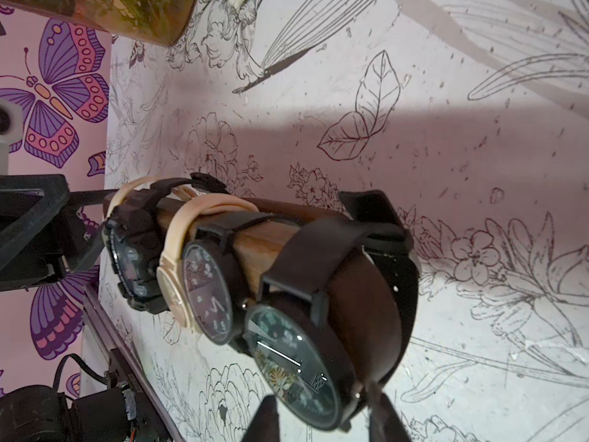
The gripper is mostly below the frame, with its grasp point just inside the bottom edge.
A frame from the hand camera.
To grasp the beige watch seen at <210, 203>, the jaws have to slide left.
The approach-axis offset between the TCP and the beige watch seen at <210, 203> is 88 mm.
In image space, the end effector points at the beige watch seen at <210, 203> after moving up.
